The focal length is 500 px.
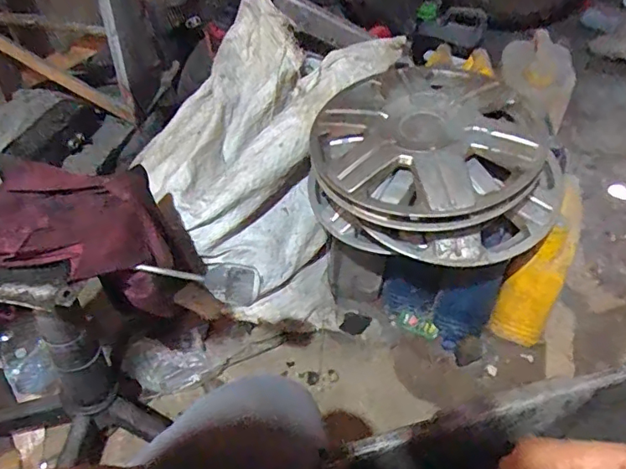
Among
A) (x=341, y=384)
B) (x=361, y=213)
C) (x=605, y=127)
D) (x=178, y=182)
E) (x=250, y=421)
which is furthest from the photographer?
(x=605, y=127)

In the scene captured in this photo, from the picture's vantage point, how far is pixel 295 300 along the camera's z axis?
38.49 inches

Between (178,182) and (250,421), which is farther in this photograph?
(178,182)

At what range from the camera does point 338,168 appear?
0.748 meters

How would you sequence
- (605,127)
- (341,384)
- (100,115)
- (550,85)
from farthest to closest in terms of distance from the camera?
(605,127) > (550,85) > (100,115) > (341,384)

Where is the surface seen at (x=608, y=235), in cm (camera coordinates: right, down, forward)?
(66.2, 0.3, 117.4)

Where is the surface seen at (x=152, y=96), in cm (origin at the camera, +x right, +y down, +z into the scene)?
(-35.8, -30.8, 110.4)

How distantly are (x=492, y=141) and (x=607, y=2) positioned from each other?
1.518 meters

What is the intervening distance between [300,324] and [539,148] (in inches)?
20.34

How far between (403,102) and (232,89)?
0.307 meters

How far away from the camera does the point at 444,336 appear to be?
100.3 centimetres

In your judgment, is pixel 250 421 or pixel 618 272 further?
pixel 618 272

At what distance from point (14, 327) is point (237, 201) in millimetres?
479

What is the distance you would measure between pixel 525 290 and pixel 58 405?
2.591 feet

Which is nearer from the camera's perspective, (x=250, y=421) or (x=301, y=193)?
(x=250, y=421)

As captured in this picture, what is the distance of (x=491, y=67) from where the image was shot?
3.744ft

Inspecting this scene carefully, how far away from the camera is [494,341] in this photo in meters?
0.969

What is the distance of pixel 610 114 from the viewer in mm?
1505

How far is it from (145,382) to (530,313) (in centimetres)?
68.8

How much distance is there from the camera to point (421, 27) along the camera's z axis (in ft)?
4.264

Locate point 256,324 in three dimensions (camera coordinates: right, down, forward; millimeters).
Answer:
(-110, 173, 963)

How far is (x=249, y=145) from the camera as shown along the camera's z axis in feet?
2.831

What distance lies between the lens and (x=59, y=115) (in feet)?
3.002
